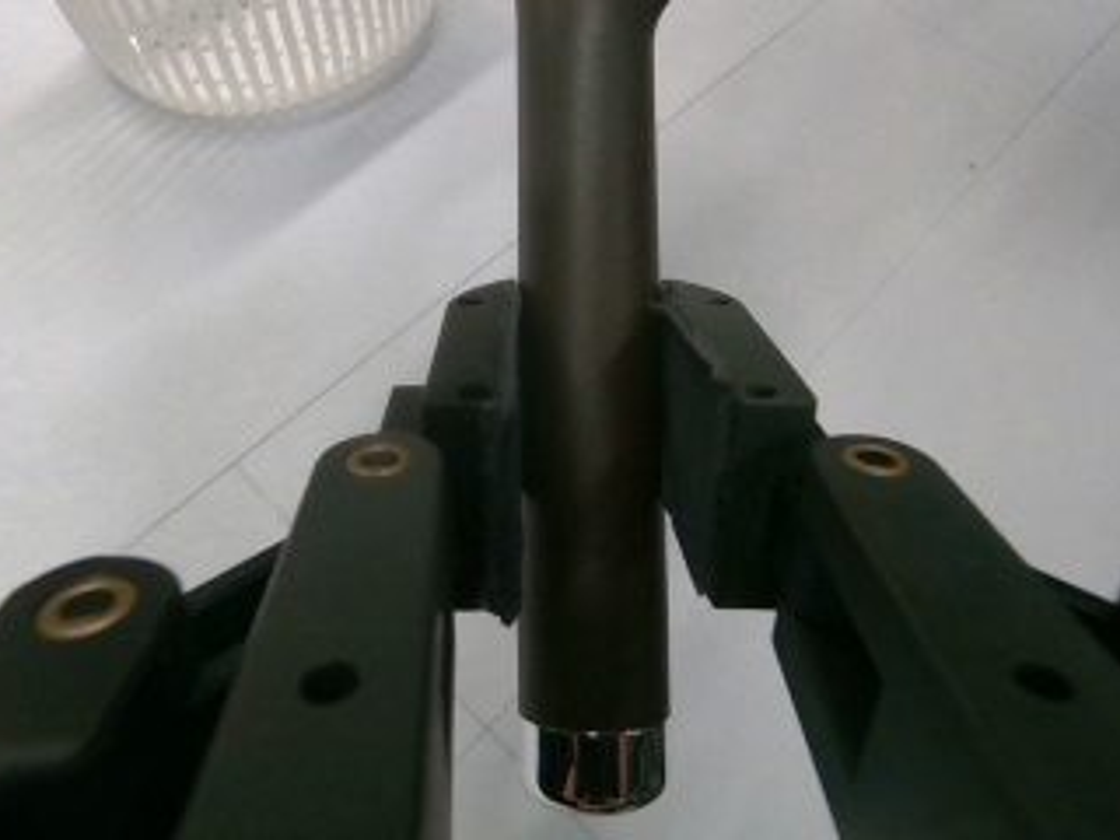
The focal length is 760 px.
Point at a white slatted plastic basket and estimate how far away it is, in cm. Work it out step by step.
Location: (211, 57)
Endpoints: (99, 57), (393, 57)
Apparent span = 393 - 99 = 294 px
True span ≈ 9.0 cm
Depth = focal length * true span / apparent span = 760 * 9.0 / 294 = 23.3 cm
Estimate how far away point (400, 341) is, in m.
0.22
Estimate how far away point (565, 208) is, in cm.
9.2
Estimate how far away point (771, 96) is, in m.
0.27
